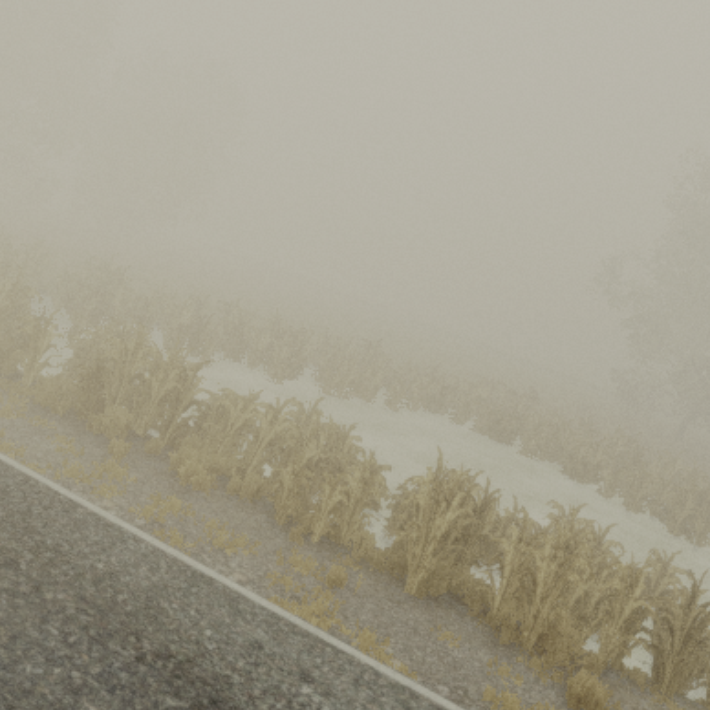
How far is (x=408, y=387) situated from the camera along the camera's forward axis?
79.4 ft

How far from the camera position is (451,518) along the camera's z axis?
9.13m

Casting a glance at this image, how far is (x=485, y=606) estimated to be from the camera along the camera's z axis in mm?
9705

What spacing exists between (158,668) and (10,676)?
1.27m

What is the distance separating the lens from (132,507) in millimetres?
8766

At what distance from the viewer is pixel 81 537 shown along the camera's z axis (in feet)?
24.8

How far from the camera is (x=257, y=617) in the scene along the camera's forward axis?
7218mm

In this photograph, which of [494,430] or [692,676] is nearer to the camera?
[692,676]

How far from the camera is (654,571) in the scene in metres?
12.7

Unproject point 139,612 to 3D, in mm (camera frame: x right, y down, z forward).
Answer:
(-2339, 2778, 6567)

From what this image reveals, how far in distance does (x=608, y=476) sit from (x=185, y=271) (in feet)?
97.5

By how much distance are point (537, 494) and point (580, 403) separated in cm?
2063

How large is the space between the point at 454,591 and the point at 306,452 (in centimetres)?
363

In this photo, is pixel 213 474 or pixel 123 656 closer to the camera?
pixel 123 656

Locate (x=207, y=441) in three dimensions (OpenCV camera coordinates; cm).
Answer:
(-295, 171, 1188)

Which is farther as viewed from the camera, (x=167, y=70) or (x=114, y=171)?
(x=167, y=70)

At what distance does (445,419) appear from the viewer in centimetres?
2443

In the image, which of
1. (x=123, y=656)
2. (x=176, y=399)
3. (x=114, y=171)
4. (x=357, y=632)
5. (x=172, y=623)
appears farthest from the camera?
(x=114, y=171)

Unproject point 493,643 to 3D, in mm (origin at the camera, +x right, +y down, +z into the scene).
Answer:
(1996, 4132, 8718)

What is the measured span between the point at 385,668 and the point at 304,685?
1198 mm

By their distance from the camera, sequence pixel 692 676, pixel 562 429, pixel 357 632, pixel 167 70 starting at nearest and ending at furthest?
pixel 357 632 < pixel 692 676 < pixel 562 429 < pixel 167 70
